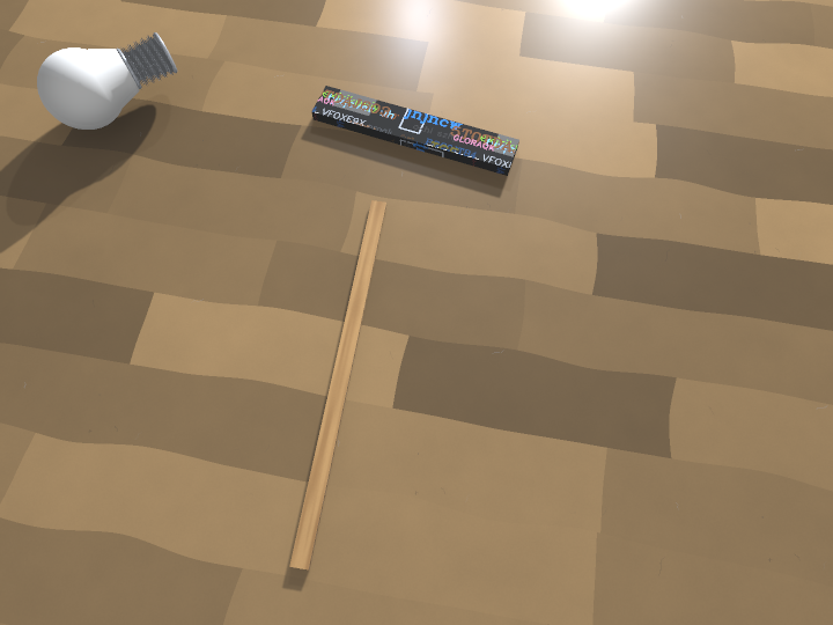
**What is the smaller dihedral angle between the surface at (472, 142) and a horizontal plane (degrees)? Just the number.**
0

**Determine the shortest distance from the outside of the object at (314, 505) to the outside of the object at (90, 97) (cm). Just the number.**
14.9

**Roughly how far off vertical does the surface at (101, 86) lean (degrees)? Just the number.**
29

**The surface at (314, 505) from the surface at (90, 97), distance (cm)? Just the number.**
26.2

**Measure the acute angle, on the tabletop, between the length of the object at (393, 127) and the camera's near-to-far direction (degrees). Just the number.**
71

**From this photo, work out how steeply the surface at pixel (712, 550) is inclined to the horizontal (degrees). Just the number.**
0

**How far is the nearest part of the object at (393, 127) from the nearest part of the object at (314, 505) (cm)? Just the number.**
4.4

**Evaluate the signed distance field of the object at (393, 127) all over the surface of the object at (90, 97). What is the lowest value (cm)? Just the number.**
8.7

